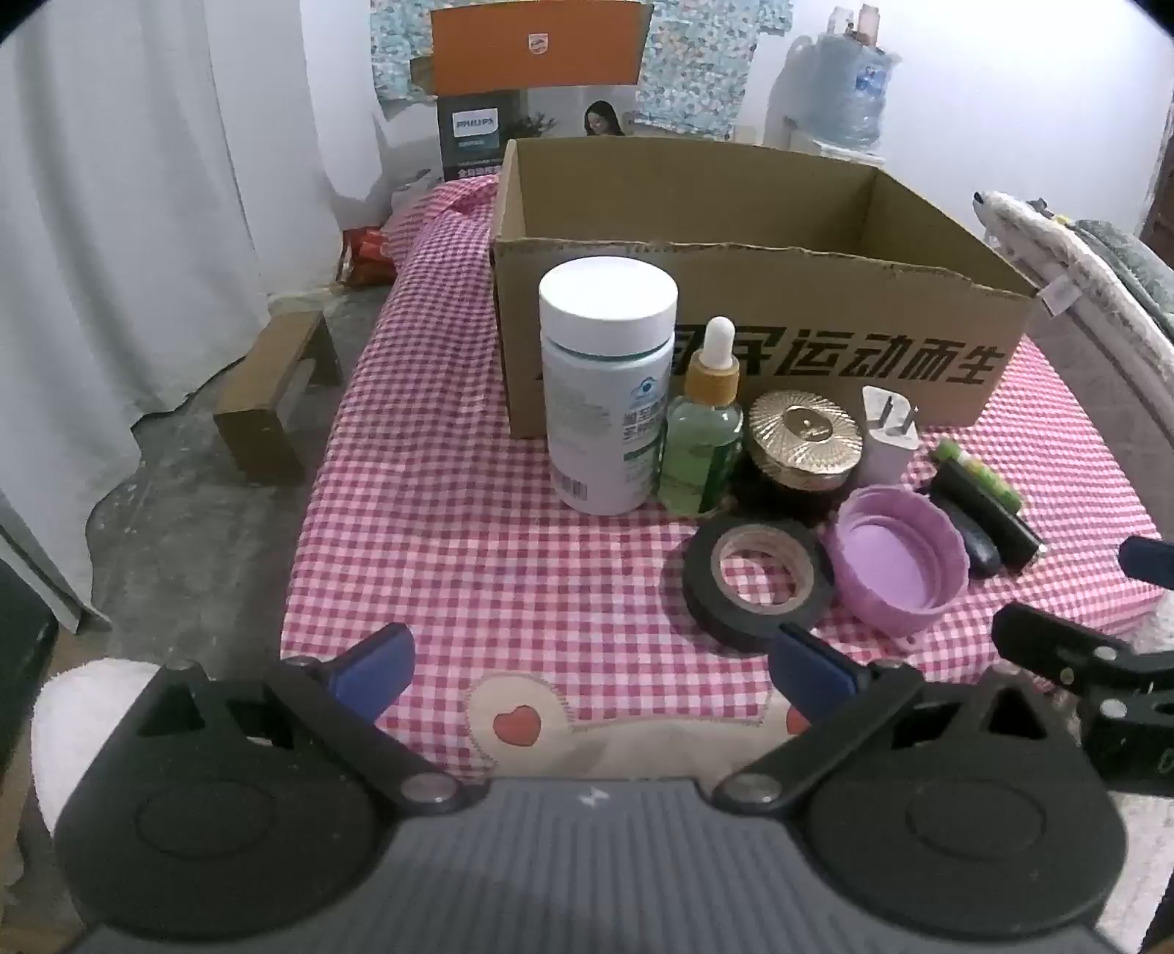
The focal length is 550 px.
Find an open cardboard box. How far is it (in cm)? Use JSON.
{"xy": [866, 366], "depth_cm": 26.7}
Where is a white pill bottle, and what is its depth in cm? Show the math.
Position in the image: (604, 386)
Endpoints: (544, 388), (669, 384)
Size in the image = √((669 - 544)² + (388 - 384)²) = 125 px
Actual size ≈ 4.9 cm
Distance = focal length × actual size / size in the image = 550 × 4.9 / 125 = 21.6 cm
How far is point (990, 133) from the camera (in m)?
1.338
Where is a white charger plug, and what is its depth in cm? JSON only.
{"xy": [888, 434], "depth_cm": 23.3}
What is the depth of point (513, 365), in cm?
25.3
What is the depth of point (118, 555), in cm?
76.4
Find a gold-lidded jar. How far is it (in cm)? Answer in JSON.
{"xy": [803, 439], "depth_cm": 23.4}
